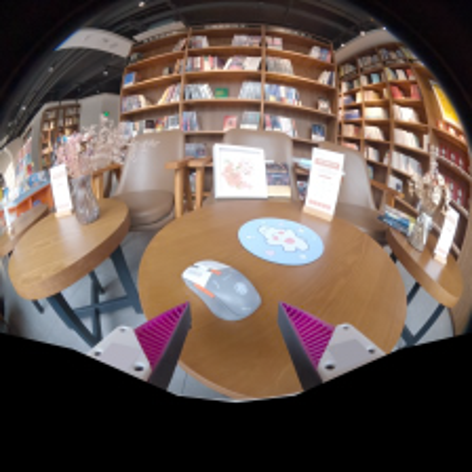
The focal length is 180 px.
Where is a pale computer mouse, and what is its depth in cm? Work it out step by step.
Pixel: (224, 289)
Opposite edges: (207, 303), (238, 272)
Size in the image = √((238 - 207)² + (303 - 272)²) = 44 px
True size ≈ 6.2 cm
Distance = focal length · true size / size in the image = 180 · 6.2 / 44 = 25.4 cm
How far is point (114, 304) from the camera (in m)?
0.651
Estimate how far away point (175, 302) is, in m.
0.246
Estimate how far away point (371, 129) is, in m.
1.882
